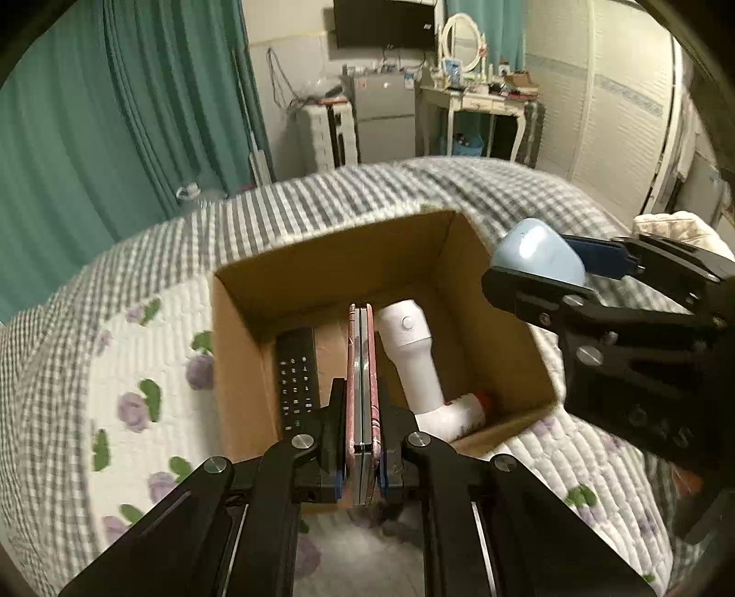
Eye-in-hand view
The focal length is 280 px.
**Length of the straight line joining pixel (286, 251) and pixel (420, 293), in cm?**
Close to 16.2 centimeters.

**Give me the depth of pixel (483, 271). In cm, please.**
22.1 centimeters from the camera.

**How far is pixel (285, 453) from where the picture was taken, in cm?**
It's about 6.8 centimeters away.

**What is the direct line distance between pixel (220, 322) and pixel (256, 164), in cm?**
It comes to 202.6 centimeters.

**is pixel (220, 322) behind pixel (256, 164) depth-wise**
nope

**Pixel (137, 324) further away than pixel (286, 251)?**
yep

**Tell me how far into the scene pixel (420, 293) sits, measured from the camera. In cm, please.**
The camera is 31.4 centimeters from pixel (420, 293).

